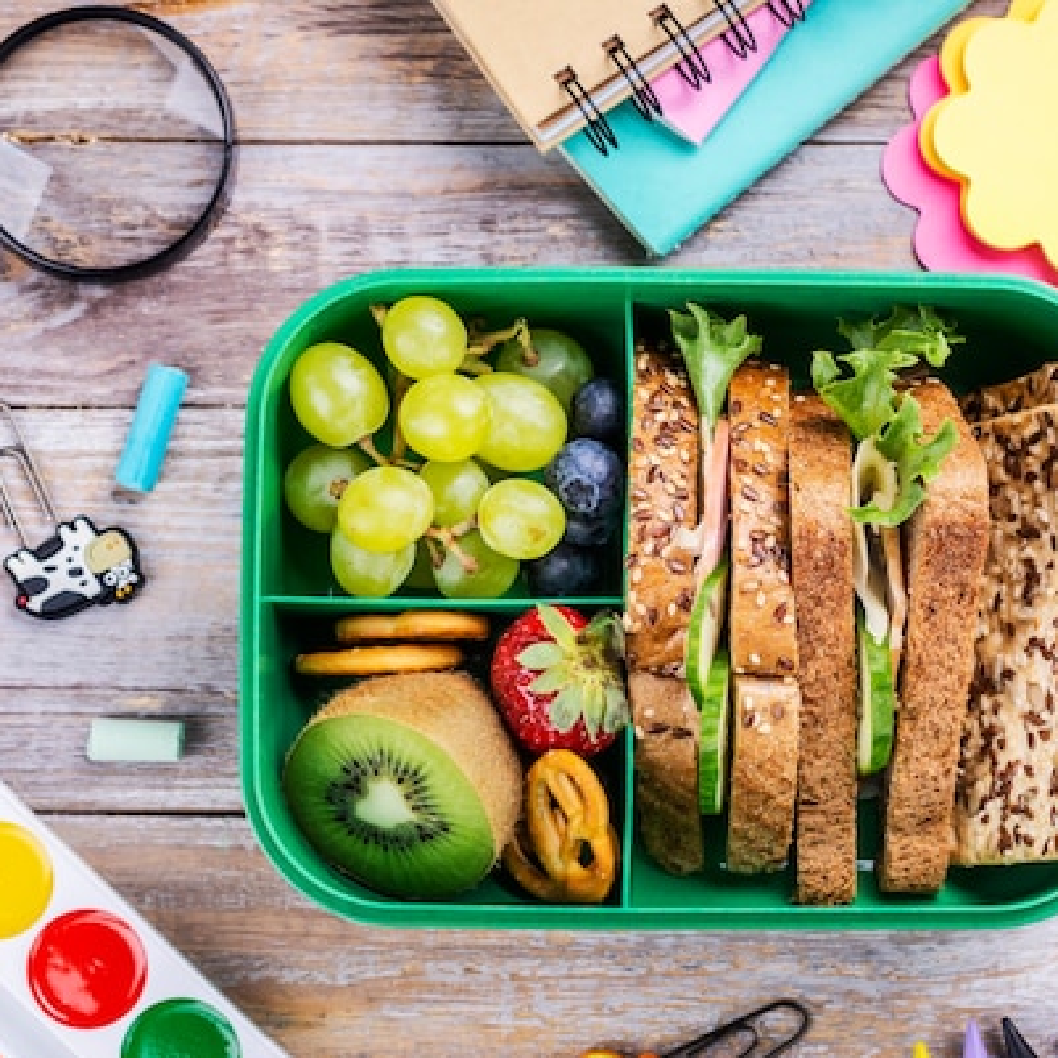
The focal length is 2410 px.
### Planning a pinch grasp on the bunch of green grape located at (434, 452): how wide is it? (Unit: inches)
A grasp on the bunch of green grape located at (434, 452) requires a jaw opening of about 2.7 inches.

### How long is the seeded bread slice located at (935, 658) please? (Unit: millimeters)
The span of the seeded bread slice located at (935, 658) along its longest direction is 105 millimeters.

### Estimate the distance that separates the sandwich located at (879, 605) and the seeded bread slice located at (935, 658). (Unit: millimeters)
The straight-line distance between the sandwich located at (879, 605) and the seeded bread slice located at (935, 658) is 17 millimeters.

